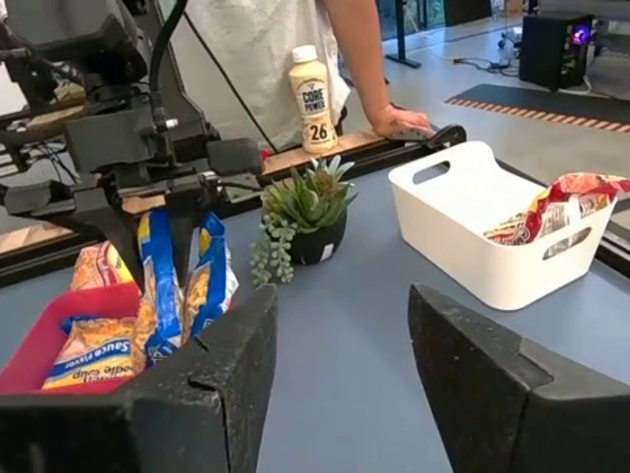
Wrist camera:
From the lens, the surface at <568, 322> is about 38 cm away.
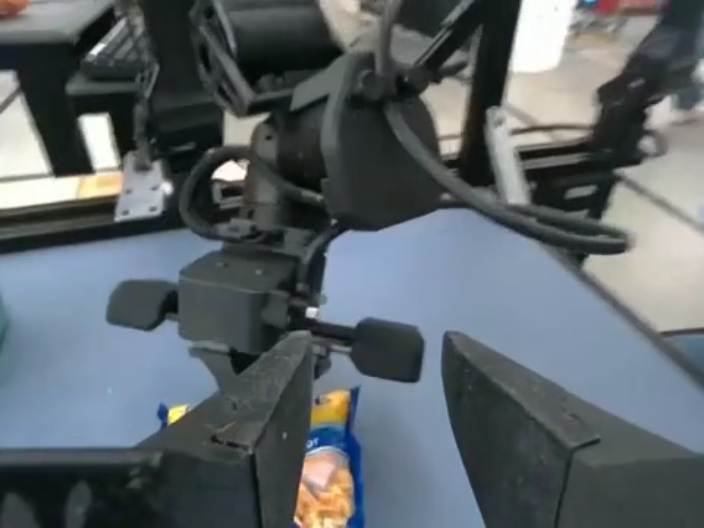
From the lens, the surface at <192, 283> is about 22 cm away.
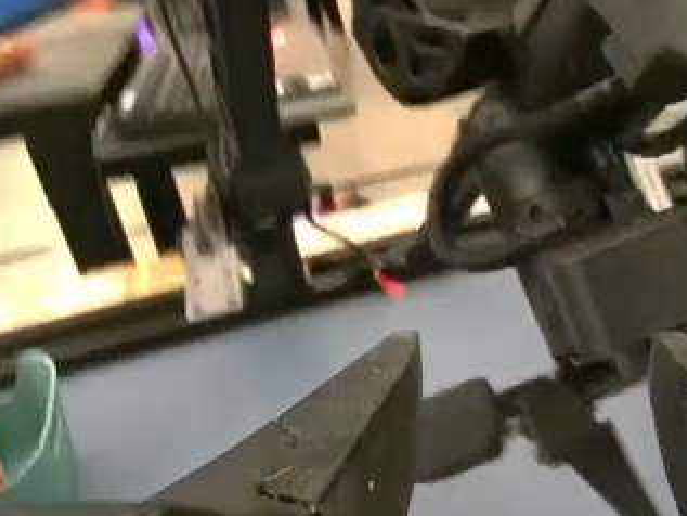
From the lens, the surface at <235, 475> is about 7 cm away.
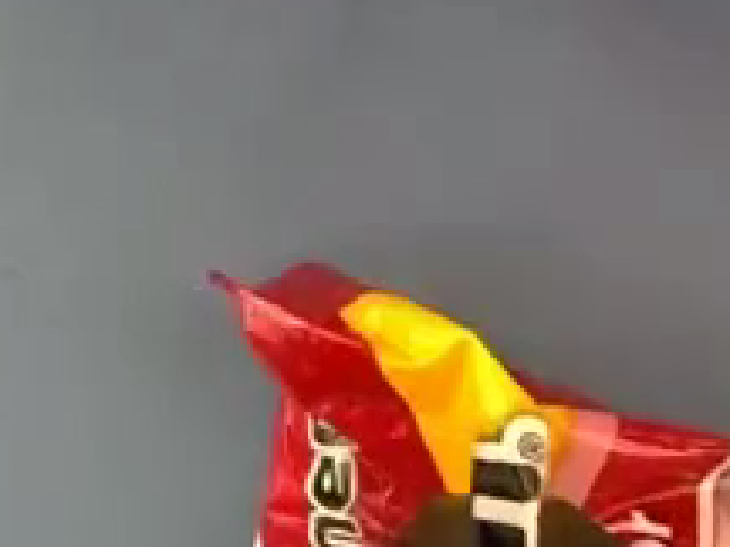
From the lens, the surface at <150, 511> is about 12 cm away.
